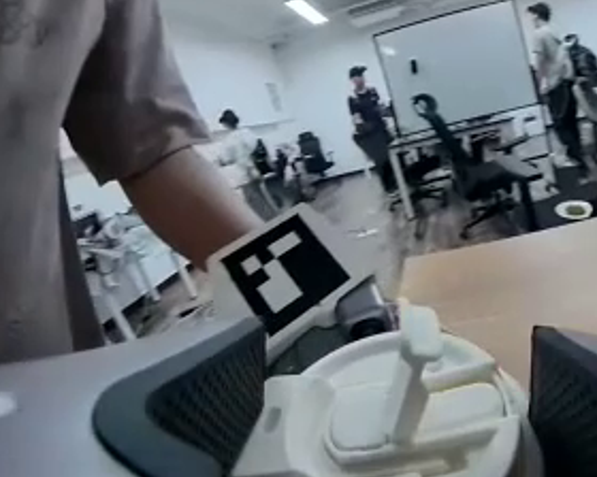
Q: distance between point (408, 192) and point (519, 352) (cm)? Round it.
About 308 cm apart.
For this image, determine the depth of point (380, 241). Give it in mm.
Estimated at 2798 mm.
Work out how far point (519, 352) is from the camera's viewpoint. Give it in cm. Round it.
Estimated at 30 cm.
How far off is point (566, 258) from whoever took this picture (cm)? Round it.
It's about 38 cm away.
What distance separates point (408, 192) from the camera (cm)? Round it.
Around 319 cm.
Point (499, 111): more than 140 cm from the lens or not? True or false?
True.
